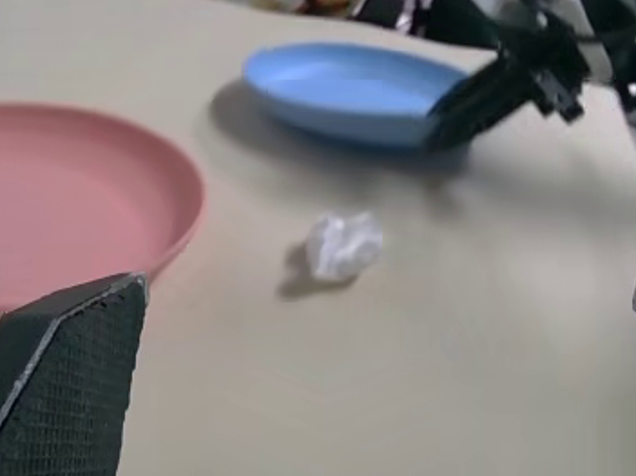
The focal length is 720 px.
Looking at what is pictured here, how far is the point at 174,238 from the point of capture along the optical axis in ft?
1.13

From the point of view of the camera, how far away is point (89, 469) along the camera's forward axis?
8.0 cm

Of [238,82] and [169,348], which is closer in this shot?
[169,348]

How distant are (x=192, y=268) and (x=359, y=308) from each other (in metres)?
0.08

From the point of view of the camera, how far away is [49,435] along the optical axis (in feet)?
0.23

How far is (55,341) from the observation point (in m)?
0.07

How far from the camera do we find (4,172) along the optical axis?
15.32 inches

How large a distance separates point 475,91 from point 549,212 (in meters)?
0.09

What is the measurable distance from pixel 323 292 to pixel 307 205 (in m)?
0.08

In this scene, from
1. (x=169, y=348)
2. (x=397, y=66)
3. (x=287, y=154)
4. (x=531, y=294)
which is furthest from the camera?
(x=397, y=66)

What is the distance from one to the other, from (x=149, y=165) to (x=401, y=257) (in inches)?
5.90

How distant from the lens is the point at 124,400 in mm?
93

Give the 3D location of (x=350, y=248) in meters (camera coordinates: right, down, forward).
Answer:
(0.016, 0.005, 0.352)

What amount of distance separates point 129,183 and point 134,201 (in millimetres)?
18

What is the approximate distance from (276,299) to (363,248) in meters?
0.05

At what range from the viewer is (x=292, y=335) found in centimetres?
31.6

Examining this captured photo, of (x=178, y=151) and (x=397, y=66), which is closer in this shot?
(x=178, y=151)

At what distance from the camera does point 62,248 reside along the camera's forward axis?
1.116 ft

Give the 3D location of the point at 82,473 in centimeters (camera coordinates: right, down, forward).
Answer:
(-2.6, 2.6, 7.9)

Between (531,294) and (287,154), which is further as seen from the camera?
(287,154)

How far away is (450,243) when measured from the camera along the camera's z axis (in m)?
0.40

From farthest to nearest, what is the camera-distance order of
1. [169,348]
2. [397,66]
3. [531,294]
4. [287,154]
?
[397,66]
[287,154]
[531,294]
[169,348]

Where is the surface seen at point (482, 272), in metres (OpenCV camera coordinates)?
(0.087, 0.018, 0.376)
